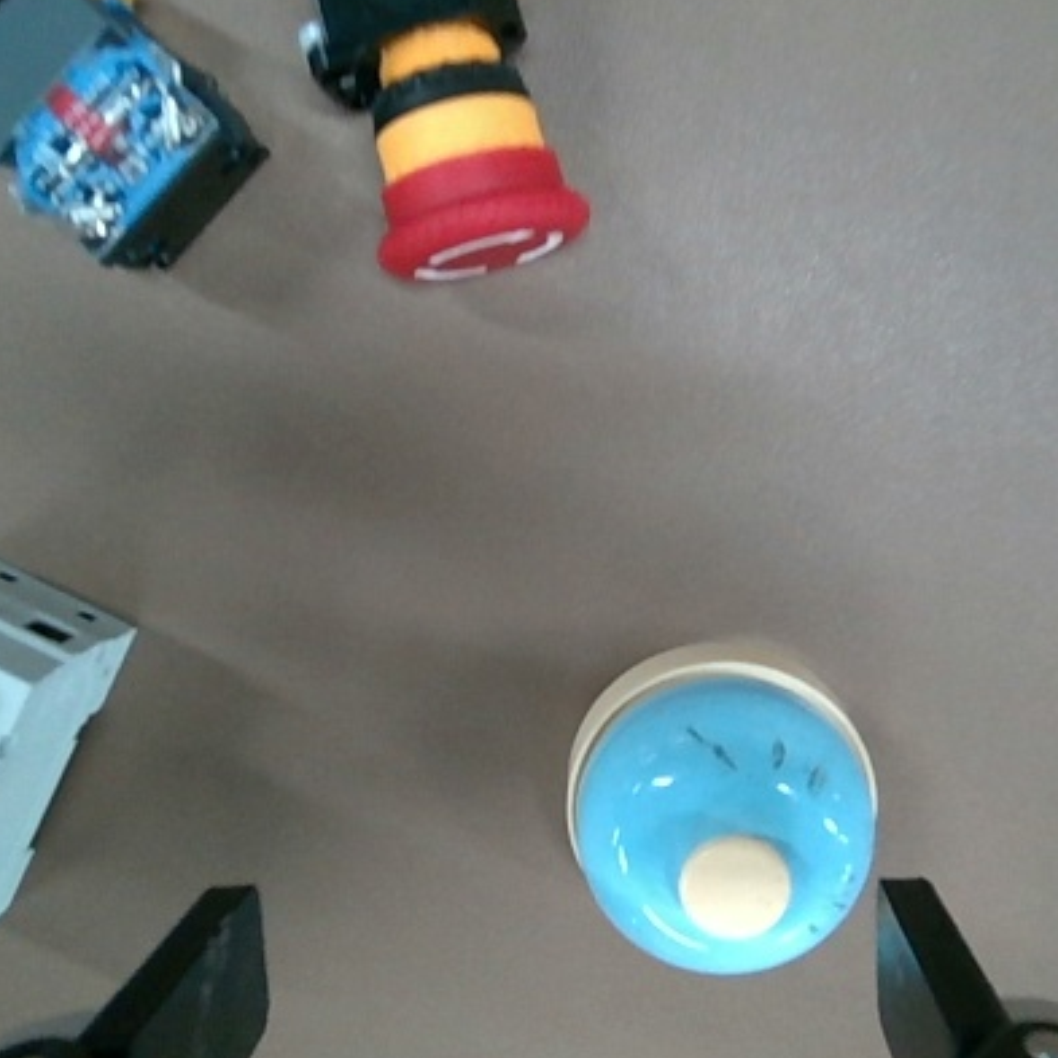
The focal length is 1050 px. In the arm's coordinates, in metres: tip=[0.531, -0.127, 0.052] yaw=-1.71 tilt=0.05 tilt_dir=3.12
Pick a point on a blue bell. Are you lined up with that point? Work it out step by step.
Blue bell: at (725, 808)
Where the gripper would land: (578, 806)
Error right in the image ≈ 0.027 m
Error up in the image ≈ 0.004 m
Image right, in the arm's axes = (cos(yaw), sin(yaw)) = (cos(-1.71), sin(-1.71)) = (-0.139, -0.990)
Image up, in the arm's axes = (-sin(yaw), cos(yaw)) = (0.990, -0.139)
Move = error right · image right + error up · image up = 0.027 · (-0.139, -0.990) + 0.004 · (0.990, -0.139) = (0.000, -0.027) m
Goal = tip + move = (0.531, -0.127) + (0.000, -0.027) = (0.531, -0.154) m
Length of the move = √(0.000² + (-0.027)²) = 0.027 m
Lined up (within 0.02 m)? 0.027 ≥ 0.02, so no
